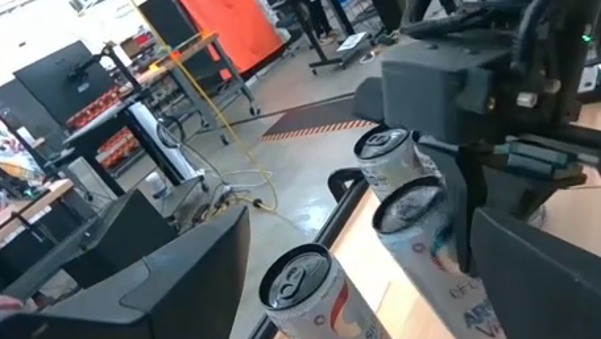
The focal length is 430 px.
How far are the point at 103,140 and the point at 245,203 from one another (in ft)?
3.95

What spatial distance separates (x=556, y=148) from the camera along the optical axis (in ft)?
0.63

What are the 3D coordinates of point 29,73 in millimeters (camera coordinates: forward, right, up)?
(2819, -1756, 628)

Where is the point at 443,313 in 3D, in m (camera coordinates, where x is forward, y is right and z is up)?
(0.273, 0.092, -0.092)

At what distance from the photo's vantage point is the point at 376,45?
14.289 feet

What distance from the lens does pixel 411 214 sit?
0.858 ft

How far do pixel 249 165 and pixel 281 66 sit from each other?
2.53m

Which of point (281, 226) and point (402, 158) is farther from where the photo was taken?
point (281, 226)

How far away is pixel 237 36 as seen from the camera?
5490 millimetres

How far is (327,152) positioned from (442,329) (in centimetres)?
264.8

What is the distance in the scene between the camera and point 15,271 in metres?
2.67

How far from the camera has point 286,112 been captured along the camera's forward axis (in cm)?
421.1

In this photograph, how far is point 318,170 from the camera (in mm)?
2859

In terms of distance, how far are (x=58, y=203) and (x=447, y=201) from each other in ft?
9.85

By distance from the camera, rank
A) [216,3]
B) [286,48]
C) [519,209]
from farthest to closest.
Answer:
1. [286,48]
2. [216,3]
3. [519,209]

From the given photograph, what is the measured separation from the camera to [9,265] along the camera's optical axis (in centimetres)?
266.1

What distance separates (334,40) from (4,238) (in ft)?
11.91

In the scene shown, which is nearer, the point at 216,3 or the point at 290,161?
the point at 290,161

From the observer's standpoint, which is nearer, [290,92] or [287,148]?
[287,148]

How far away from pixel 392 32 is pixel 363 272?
4173 mm

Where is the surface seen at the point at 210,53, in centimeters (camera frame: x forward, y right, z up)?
(504.8, -106.2, 137.5)

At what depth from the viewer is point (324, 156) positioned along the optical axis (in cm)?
299.4

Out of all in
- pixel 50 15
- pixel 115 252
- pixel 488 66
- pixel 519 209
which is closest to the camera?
pixel 488 66
